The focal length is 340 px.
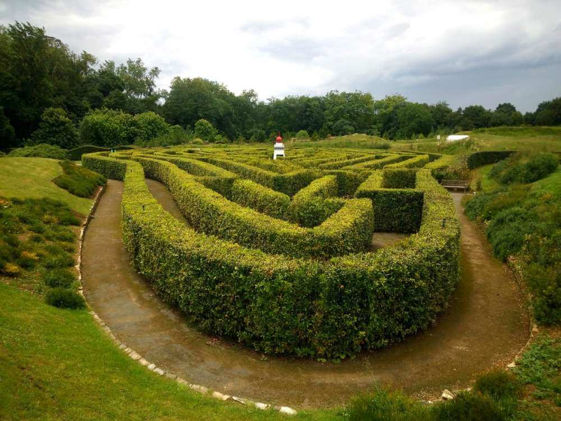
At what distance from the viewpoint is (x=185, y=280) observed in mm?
8023

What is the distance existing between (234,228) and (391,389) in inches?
258

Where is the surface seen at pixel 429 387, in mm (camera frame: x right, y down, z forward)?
(2613, 3105, 5984)

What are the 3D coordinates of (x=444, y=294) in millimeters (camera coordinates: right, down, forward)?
(4028, 2059, 8375)

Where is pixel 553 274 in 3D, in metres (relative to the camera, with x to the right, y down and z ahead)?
(6.22, 1.45, 7.76)

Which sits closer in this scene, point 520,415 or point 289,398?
point 520,415

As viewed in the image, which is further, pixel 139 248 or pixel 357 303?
pixel 139 248

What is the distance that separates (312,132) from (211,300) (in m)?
70.0

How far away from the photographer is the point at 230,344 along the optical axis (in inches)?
287

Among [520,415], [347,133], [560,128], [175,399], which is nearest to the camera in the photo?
[520,415]

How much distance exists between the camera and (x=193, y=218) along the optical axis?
47.9ft

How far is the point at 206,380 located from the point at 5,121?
51639 mm

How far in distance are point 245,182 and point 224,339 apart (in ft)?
32.5

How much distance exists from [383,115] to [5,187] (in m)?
77.3

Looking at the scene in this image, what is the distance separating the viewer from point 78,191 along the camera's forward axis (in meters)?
18.3

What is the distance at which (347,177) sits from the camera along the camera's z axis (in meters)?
19.0

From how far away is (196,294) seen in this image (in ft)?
25.3

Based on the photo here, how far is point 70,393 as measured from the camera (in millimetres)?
4551

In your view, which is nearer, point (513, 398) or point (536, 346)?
point (513, 398)

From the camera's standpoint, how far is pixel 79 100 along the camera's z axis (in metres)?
59.6

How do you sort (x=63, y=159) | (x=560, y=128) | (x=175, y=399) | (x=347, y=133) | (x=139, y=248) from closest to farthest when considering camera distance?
1. (x=175, y=399)
2. (x=139, y=248)
3. (x=63, y=159)
4. (x=560, y=128)
5. (x=347, y=133)

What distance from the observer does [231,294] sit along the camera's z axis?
7.18m

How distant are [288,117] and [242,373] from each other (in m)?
75.1
